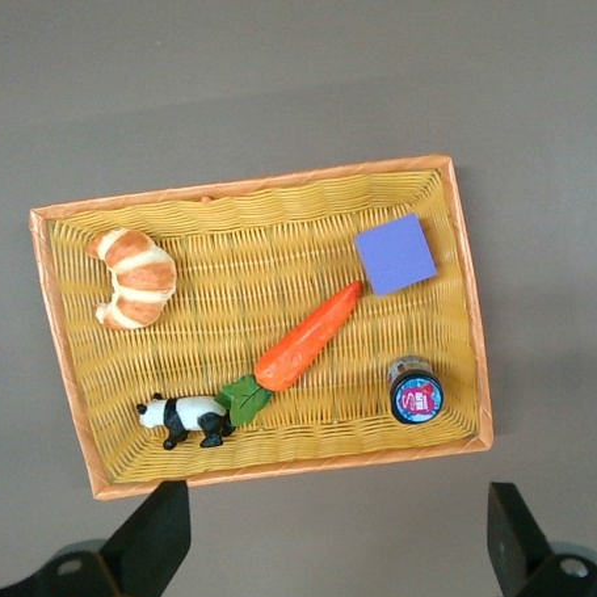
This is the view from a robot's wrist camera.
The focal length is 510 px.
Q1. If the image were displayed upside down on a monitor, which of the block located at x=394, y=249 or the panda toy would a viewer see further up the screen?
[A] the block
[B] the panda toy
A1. [B]

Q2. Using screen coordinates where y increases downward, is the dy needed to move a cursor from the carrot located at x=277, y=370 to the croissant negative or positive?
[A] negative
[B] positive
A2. [A]

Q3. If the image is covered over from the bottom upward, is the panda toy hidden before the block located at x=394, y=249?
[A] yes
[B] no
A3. [A]

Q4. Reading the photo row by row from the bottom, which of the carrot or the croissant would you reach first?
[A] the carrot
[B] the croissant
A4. [A]

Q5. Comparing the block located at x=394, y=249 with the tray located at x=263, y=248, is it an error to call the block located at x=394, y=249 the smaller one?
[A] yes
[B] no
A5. [B]

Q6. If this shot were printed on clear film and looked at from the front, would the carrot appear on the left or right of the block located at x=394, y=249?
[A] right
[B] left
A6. [B]

